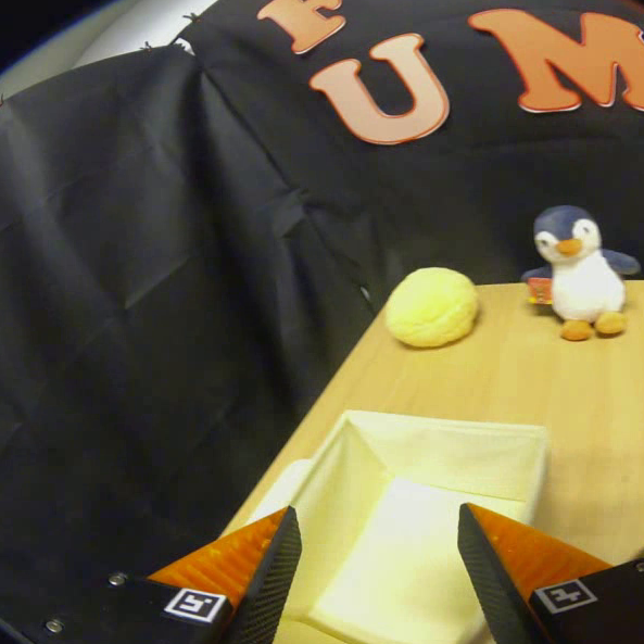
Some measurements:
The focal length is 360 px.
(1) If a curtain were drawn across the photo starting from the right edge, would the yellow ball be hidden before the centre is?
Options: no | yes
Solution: yes
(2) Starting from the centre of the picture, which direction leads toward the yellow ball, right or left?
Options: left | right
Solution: right
